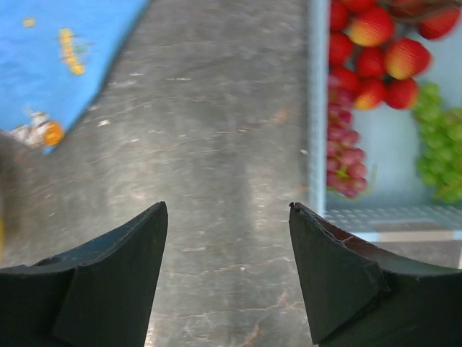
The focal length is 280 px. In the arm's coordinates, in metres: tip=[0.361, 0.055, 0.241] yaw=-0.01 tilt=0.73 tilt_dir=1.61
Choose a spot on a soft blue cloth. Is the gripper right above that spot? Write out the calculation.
Soft blue cloth: pixel (60, 46)
Spot straight below the gripper: (235, 158)
Error right in the image: about -0.214 m
Error up in the image: about 0.139 m
Image right, in the arm's axes = (cos(yaw), sin(yaw)) = (cos(-0.01), sin(-0.01)) = (1.000, -0.010)
Image up, in the arm's axes = (-sin(yaw), cos(yaw)) = (0.010, 1.000)
Move = error right * image right + error up * image up = -0.214 * (1.000, -0.010) + 0.139 * (0.010, 1.000) = (-0.213, 0.141) m
New position = tip + move = (0.361, 0.055) + (-0.213, 0.141) = (0.148, 0.196) m
Length of the move = sqrt((-0.213)^2 + 0.141^2) = 0.255 m
Lined up (within 0.02 m)? 0.255 >= 0.02, so no
